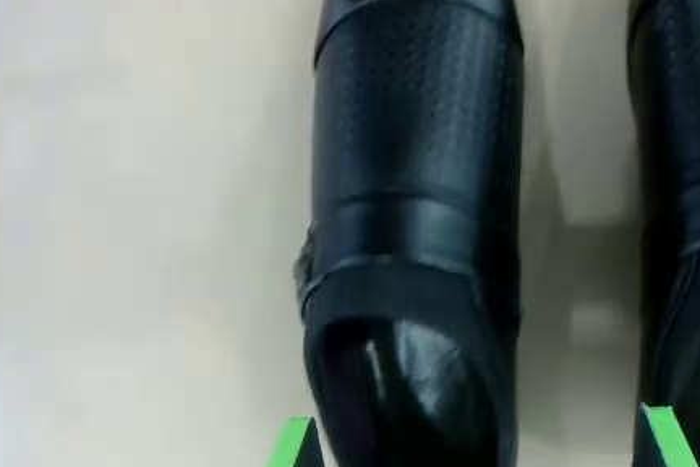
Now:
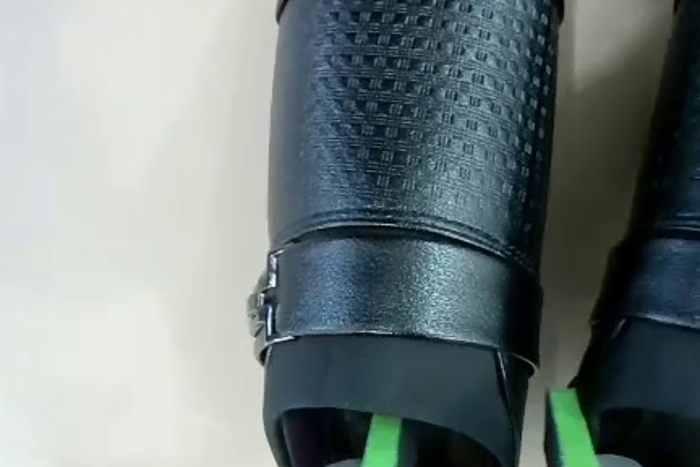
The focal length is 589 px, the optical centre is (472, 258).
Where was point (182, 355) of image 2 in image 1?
[239, 370]
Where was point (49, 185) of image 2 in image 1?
[128, 229]
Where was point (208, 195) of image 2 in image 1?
[258, 227]
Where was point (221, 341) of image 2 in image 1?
[272, 353]
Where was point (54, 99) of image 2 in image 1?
[132, 158]
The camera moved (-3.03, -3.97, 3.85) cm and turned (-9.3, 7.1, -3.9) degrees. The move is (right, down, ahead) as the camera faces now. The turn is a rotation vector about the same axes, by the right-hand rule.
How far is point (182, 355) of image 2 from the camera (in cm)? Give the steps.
Same point in image 1: (239, 370)
Lens distortion: too large to triangulate
Depth ≈ 23.4 cm
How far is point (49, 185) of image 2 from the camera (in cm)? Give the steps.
Same point in image 1: (128, 229)
Lens distortion: too large to triangulate
Depth ≈ 20.4 cm
